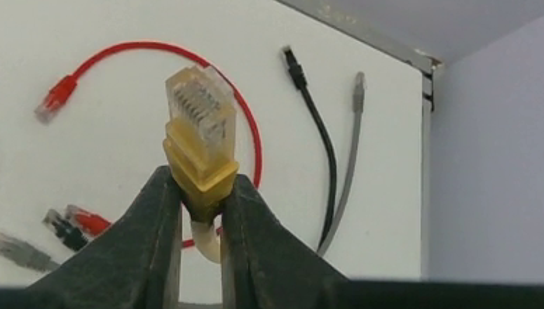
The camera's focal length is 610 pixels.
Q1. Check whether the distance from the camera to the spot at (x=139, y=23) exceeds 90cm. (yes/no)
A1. No.

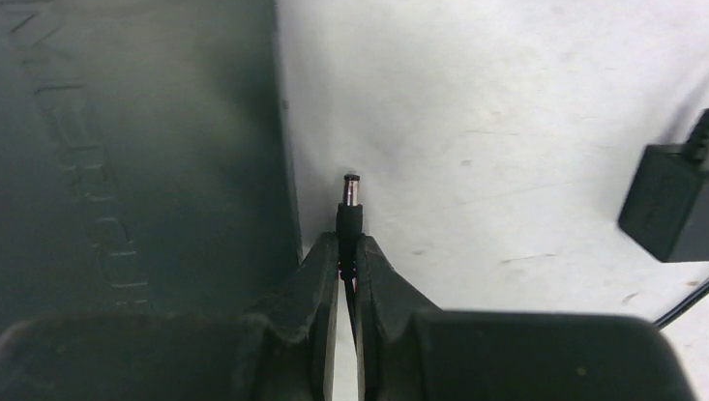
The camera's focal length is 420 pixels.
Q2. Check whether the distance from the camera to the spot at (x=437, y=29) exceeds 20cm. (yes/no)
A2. No.

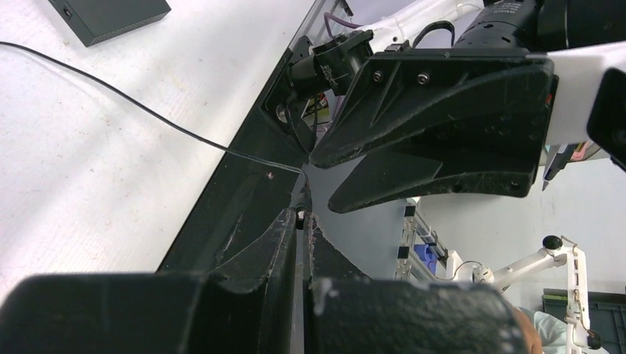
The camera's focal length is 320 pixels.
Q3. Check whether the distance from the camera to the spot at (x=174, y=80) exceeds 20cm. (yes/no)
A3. Yes.

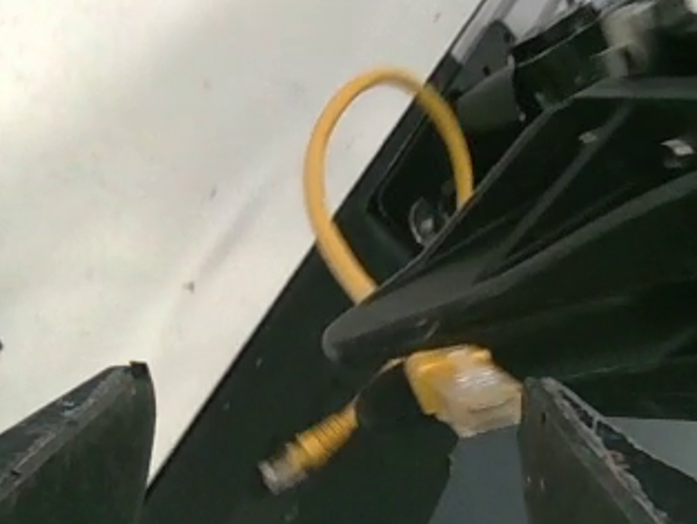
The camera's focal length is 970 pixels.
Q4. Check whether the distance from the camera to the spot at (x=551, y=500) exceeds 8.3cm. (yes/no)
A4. Yes.

